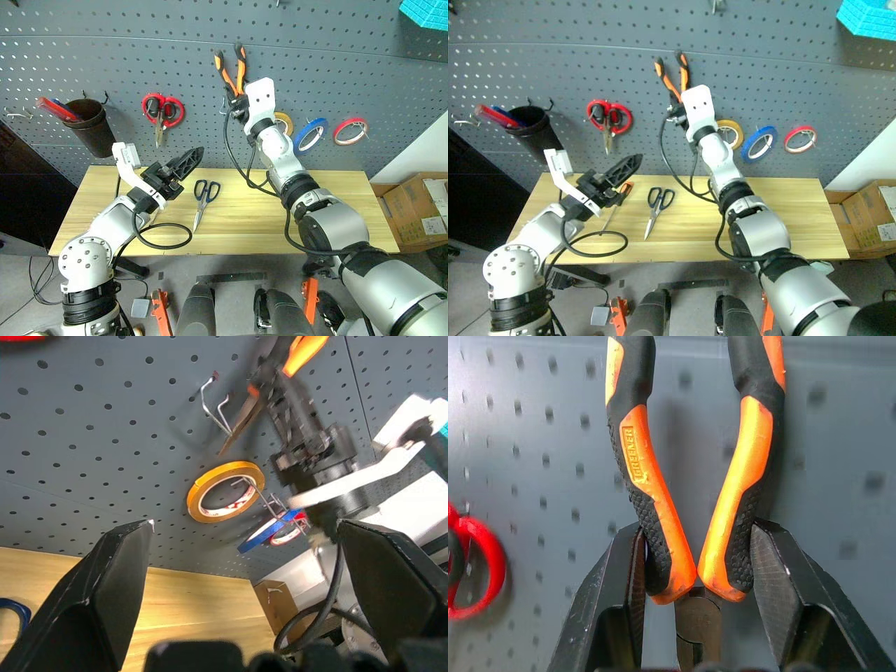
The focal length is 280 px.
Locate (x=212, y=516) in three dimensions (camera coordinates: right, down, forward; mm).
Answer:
(-15, 15, 374)

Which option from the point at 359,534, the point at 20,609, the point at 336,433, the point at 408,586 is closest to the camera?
the point at 408,586

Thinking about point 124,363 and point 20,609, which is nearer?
point 124,363

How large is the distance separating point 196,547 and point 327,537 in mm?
284

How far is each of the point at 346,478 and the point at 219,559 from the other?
1.178ft

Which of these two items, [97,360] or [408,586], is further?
[97,360]

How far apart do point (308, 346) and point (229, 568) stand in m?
0.436

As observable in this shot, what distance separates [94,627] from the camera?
6.2 cm

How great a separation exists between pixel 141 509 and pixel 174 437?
0.345ft

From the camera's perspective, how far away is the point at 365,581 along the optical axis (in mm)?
87

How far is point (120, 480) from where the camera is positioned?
0.281m

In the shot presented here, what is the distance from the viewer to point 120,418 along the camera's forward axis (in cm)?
22.8

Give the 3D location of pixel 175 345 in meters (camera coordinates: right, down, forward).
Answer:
(-0.035, -0.118, 0.200)

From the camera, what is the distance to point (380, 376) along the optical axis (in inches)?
12.46

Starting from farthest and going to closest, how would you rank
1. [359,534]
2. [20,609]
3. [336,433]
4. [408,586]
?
[20,609] → [336,433] → [359,534] → [408,586]

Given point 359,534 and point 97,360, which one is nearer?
point 359,534

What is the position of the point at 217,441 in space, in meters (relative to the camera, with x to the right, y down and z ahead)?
(-0.006, -0.068, 0.289)

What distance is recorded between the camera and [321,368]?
27.1 cm

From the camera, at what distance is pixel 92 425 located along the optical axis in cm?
22.3

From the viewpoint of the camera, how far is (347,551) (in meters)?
0.101

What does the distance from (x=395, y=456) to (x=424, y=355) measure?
0.248m

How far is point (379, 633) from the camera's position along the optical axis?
79 millimetres

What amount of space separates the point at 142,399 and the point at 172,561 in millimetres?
288
